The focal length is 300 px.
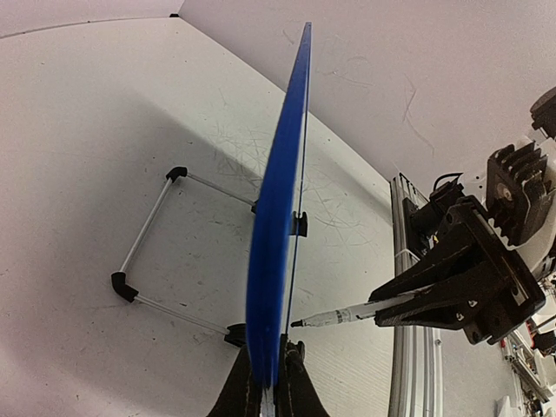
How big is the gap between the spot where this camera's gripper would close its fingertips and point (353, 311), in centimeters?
8.6

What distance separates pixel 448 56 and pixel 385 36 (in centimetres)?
15.8

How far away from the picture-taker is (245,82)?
1.924ft

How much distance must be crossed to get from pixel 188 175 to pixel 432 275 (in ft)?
0.856

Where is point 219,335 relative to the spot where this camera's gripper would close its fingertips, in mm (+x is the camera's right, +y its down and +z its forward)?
(-43, 58, 131)

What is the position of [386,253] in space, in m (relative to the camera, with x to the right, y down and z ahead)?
(0.197, 0.085, 0.473)

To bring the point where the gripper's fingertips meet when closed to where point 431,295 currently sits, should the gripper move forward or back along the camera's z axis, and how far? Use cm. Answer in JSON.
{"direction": "forward", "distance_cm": 6.2}

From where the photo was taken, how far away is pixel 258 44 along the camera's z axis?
675 mm

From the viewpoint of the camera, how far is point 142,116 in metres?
0.338

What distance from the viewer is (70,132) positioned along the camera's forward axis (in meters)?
0.257

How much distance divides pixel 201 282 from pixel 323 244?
190 mm

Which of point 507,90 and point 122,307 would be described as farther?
point 507,90

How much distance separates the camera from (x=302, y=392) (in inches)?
2.50

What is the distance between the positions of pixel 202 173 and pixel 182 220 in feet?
0.263

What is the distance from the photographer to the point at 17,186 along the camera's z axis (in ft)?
0.621

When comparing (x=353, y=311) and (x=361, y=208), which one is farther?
(x=361, y=208)

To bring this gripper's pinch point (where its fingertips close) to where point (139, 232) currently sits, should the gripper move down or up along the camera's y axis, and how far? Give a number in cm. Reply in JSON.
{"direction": "up", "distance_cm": 2.6}

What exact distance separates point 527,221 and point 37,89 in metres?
0.453

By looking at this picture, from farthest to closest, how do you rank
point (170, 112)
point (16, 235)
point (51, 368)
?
point (170, 112)
point (16, 235)
point (51, 368)

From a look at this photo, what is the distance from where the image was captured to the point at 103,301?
0.614 feet

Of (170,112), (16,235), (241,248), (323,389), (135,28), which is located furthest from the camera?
(135,28)

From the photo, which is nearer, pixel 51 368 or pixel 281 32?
pixel 51 368

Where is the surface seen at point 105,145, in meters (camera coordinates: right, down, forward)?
(-0.175, -0.061, 0.276)

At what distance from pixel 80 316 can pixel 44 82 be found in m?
0.287

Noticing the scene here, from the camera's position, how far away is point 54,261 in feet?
0.589

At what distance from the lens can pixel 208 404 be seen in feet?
0.595

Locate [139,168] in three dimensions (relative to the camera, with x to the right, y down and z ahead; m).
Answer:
(-0.137, -0.036, 0.287)
